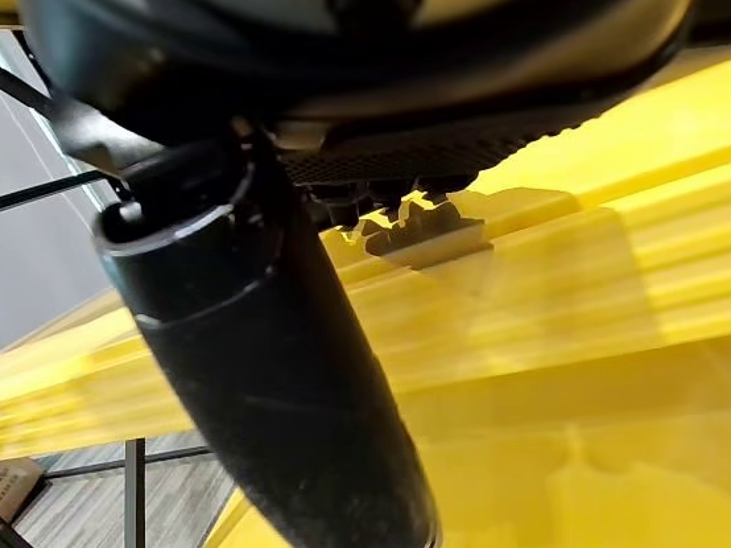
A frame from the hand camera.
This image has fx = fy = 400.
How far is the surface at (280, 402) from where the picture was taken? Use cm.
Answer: That's 6.6cm.
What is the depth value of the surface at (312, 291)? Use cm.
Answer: I'd estimate 6.6cm.
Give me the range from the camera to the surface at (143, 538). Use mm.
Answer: Close to 559mm.
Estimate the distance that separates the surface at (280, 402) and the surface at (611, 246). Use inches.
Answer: Straight line: 4.3in.
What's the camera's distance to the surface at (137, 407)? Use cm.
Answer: Approximately 21.7cm.
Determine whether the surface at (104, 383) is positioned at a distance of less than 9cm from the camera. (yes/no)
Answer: No.
